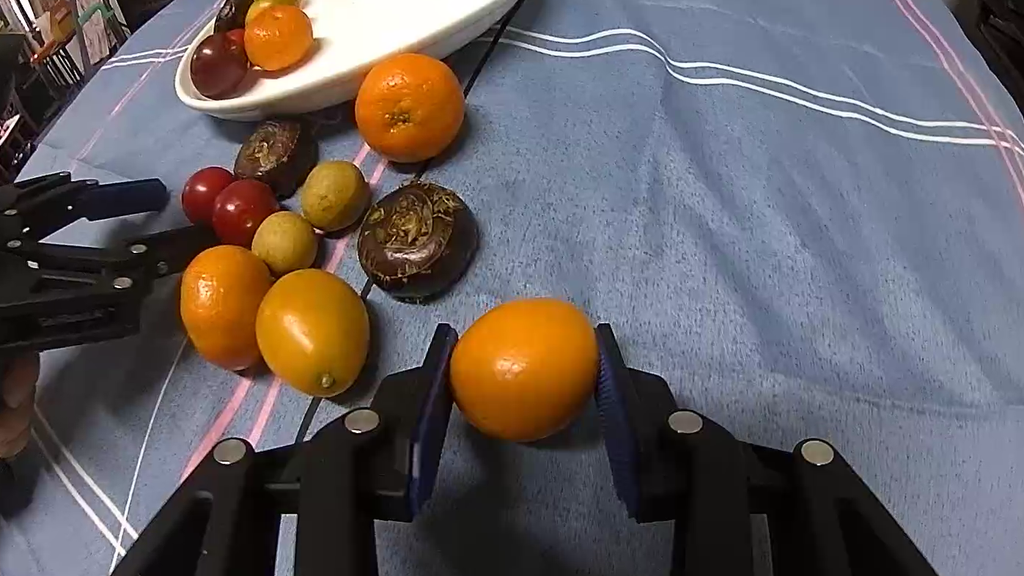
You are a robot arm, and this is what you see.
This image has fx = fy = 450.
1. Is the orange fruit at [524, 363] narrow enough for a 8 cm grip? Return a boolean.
True
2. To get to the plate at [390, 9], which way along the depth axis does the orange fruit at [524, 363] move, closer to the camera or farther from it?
Farther.
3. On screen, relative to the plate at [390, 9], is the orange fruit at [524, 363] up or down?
Down.
